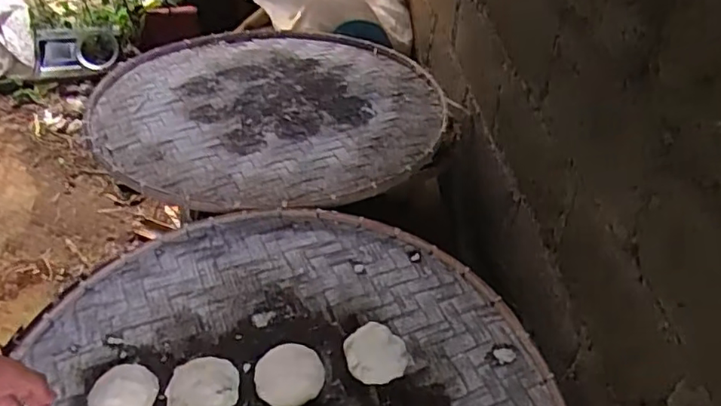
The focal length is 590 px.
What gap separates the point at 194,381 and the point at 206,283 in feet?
0.590

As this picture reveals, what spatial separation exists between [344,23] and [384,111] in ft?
1.630

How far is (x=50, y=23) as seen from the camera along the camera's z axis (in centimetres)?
224.7

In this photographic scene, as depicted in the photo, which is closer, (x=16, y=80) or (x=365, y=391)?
(x=365, y=391)

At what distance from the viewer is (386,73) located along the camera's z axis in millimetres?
1308

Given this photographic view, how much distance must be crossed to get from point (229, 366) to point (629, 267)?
1.703 ft

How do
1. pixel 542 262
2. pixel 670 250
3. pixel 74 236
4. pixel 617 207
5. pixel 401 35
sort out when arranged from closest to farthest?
pixel 670 250 → pixel 617 207 → pixel 542 262 → pixel 401 35 → pixel 74 236

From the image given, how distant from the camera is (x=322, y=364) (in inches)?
30.39

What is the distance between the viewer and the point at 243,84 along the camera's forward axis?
4.006 feet

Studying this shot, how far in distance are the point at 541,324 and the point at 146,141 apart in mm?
791

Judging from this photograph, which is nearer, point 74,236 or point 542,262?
point 542,262

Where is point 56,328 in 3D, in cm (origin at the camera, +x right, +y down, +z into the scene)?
(-40.9, 16.9, 80.0)

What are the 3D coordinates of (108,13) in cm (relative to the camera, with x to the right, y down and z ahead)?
(-95.6, -71.9, 224.8)

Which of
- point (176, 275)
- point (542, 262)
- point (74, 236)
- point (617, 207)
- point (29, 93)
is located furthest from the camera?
point (29, 93)

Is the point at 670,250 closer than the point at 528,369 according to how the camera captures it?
Yes

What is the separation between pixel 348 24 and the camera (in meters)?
1.579

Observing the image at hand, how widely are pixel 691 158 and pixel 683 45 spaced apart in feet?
0.394

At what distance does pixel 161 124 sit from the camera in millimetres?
1120

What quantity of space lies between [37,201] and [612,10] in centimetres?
174.0

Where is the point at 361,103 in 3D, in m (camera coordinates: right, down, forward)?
(0.002, -0.201, 1.195)

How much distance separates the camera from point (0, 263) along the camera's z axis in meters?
1.675

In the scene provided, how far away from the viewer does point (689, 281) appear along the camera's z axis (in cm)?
64.3

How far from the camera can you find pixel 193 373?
71.9cm
